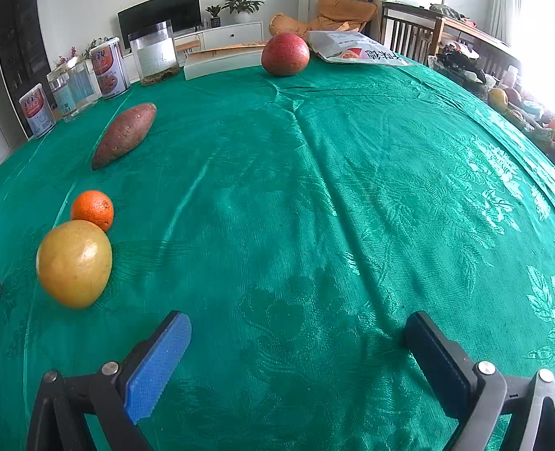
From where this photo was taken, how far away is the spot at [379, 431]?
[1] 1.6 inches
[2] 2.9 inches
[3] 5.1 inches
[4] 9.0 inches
[2]
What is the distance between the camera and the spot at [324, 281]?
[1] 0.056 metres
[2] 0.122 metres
[2]
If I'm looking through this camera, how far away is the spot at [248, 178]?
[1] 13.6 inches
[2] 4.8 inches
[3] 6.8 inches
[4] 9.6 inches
[3]
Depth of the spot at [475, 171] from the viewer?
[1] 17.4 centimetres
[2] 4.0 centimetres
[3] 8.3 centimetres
[1]
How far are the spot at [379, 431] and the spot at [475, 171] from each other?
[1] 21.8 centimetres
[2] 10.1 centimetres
[1]
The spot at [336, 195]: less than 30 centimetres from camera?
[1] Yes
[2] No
[1]
